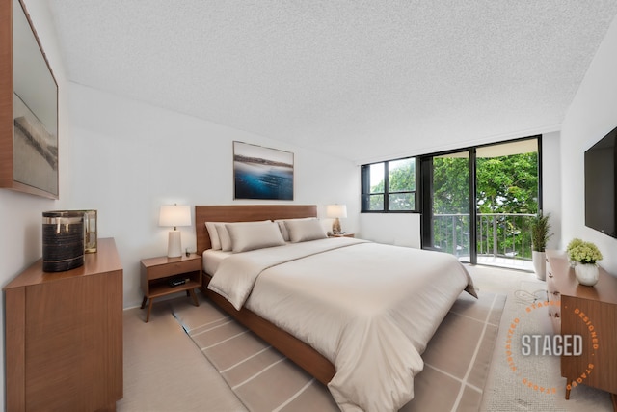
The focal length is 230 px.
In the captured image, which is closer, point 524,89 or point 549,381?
point 549,381

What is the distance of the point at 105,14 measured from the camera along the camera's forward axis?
4.82 feet

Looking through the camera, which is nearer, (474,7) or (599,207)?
(474,7)

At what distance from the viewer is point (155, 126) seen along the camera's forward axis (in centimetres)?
272

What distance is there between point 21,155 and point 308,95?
2164 millimetres

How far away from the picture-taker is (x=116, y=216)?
244 cm

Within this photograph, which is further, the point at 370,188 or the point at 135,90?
the point at 370,188

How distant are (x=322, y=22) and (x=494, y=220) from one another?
16.5 ft

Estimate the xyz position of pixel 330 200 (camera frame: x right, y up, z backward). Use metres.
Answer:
(0.49, 0.13, -5.05)

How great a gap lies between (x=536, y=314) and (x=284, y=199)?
3515mm

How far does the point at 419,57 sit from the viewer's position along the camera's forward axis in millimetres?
1814

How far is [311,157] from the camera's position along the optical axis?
4637mm

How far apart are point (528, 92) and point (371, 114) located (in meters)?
1.58

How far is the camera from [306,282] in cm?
170

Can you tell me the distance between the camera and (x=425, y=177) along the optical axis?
15.8ft

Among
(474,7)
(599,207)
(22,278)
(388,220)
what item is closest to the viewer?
(22,278)

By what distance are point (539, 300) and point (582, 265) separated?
162cm

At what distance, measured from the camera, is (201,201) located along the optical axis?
3.08 metres

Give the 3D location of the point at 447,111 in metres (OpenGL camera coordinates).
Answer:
(1.73, 1.17, -2.79)

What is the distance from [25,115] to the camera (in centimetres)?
101

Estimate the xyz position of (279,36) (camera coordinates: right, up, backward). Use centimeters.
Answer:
(-21, 122, -163)

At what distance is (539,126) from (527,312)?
8.94 ft

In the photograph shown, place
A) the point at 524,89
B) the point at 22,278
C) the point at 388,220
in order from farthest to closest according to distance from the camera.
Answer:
1. the point at 388,220
2. the point at 524,89
3. the point at 22,278
